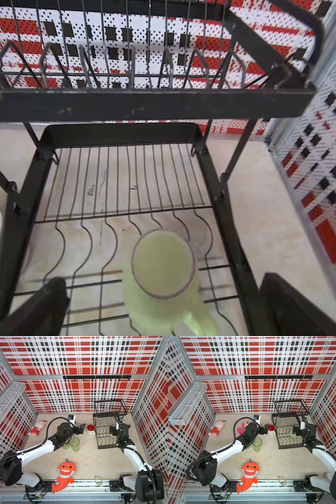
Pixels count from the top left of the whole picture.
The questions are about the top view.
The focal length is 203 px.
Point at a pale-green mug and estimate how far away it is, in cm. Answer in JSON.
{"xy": [163, 276], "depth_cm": 17.2}
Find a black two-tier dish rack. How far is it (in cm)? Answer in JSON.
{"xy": [90, 103], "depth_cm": 11.5}
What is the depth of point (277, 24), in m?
0.366
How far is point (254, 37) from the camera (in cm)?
20.2
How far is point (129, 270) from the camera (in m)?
0.178
